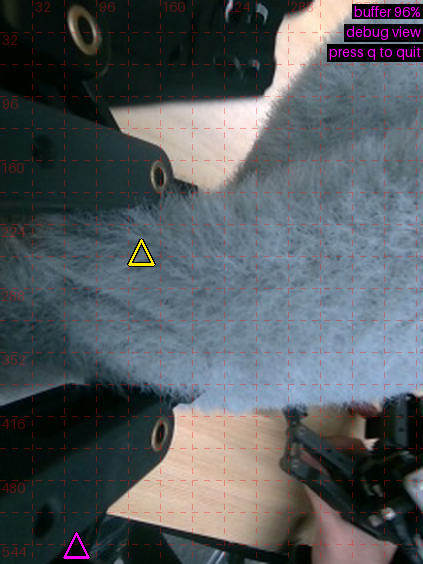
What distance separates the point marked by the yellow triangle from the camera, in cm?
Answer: 7
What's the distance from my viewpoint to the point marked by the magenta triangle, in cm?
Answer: 7
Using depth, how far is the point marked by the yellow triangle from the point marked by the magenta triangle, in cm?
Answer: 5
